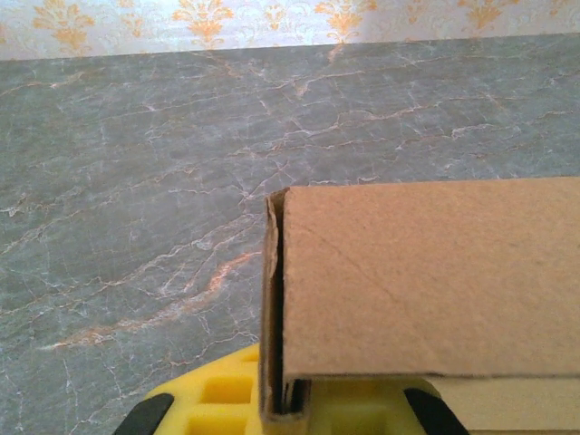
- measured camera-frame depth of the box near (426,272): 5.3 cm
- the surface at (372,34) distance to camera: 37.5 cm
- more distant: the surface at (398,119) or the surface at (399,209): the surface at (398,119)
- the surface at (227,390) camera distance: 7.1 cm
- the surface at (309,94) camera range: 32.4 cm
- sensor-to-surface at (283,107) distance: 31.4 cm
